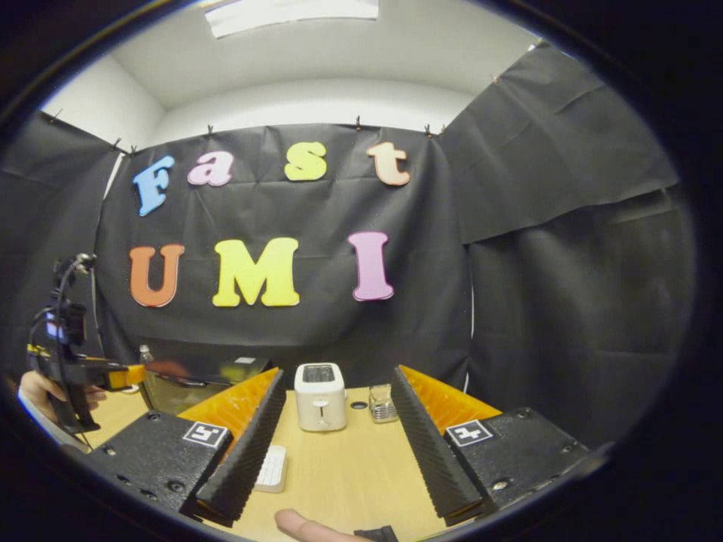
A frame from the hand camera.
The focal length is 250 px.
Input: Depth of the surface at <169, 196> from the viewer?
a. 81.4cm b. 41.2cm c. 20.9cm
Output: a. 81.4cm
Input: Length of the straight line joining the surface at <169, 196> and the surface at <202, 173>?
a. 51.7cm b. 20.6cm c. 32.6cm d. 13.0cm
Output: b. 20.6cm
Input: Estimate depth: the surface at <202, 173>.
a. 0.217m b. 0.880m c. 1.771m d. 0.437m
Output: b. 0.880m
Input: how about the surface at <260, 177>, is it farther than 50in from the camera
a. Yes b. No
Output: b. No
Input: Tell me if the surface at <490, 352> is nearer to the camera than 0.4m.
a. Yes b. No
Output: b. No
